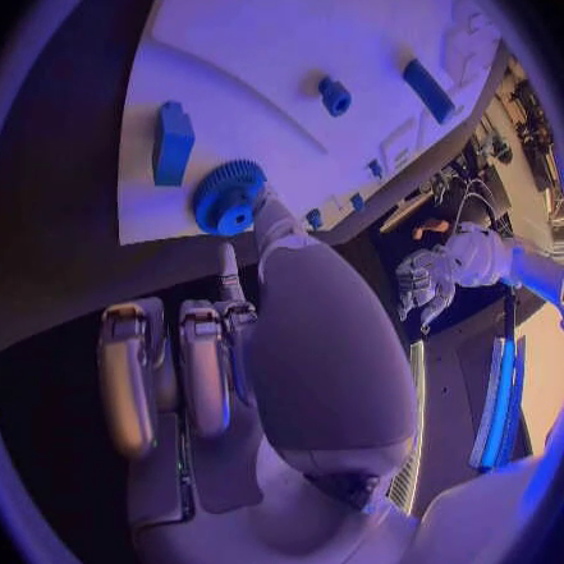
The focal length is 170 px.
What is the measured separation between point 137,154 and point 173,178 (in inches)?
1.19

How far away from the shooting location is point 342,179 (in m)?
0.203

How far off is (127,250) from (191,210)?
0.208 ft

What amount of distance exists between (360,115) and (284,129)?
0.226ft

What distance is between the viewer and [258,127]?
0.088 metres

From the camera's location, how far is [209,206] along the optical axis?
10.8cm

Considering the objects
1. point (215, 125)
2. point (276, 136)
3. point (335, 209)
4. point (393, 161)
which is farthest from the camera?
point (335, 209)

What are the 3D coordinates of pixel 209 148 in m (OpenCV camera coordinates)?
(-0.042, -0.062, 0.084)

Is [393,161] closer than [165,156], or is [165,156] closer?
[165,156]

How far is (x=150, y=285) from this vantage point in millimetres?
175

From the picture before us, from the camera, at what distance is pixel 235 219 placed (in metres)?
0.123

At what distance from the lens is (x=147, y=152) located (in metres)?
0.061

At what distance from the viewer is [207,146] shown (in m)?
0.082

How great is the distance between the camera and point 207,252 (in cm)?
20.1

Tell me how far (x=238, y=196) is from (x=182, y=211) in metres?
0.045

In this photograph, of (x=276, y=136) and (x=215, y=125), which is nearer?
(x=215, y=125)

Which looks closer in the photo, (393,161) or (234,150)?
(234,150)

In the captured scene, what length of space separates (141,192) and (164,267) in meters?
0.106

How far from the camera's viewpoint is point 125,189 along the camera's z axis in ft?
0.222

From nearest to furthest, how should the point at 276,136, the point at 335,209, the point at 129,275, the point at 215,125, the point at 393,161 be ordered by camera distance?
the point at 215,125 → the point at 276,136 → the point at 129,275 → the point at 393,161 → the point at 335,209

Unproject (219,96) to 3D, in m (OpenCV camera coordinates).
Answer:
(-0.029, -0.071, 0.061)

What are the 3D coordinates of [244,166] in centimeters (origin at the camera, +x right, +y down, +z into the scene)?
(-2.4, -6.1, 10.4)

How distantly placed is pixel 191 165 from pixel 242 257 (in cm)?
19.7
